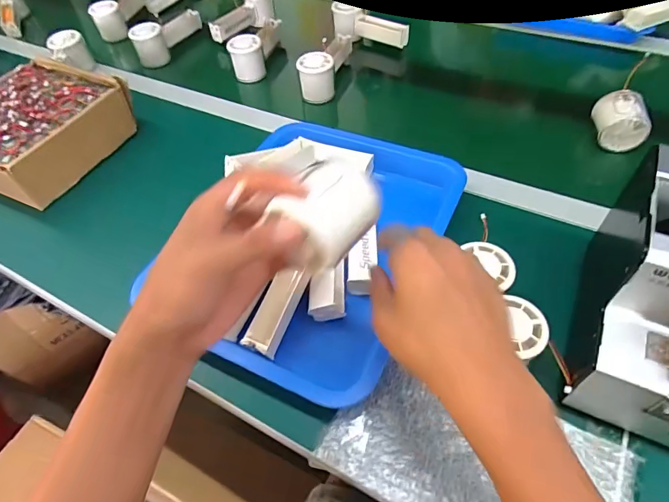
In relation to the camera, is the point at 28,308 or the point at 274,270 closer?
the point at 274,270

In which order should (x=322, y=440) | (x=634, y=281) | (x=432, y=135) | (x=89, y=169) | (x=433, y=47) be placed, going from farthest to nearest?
(x=433, y=47), (x=432, y=135), (x=89, y=169), (x=322, y=440), (x=634, y=281)

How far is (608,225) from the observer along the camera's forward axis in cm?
41.8

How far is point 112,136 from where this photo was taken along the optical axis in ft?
2.052

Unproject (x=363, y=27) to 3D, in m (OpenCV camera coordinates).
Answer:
(0.055, -0.421, 0.800)

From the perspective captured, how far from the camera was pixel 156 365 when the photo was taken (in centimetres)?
27.5

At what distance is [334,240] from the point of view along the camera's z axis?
25.9 centimetres

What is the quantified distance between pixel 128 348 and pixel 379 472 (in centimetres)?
21.4

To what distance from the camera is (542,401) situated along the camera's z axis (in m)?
0.234

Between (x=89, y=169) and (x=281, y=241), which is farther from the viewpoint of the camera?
(x=89, y=169)

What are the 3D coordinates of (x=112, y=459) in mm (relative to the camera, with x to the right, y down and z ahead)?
(-143, 135, 274)

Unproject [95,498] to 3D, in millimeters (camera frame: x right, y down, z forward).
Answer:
(-152, 158, 271)

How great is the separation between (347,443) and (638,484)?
22.2cm

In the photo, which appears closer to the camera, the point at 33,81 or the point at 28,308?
the point at 33,81

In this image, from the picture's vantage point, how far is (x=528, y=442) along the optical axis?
22.3cm

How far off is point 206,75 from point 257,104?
18.6 cm

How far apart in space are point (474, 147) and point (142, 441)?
1.095 m

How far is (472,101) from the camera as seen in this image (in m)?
1.148

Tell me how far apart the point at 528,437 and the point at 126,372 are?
0.237 m

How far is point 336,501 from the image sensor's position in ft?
1.888

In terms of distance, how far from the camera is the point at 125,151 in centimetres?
65.3

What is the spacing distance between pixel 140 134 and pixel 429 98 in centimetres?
83.3

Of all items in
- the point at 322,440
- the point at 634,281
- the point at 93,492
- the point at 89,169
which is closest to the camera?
the point at 93,492
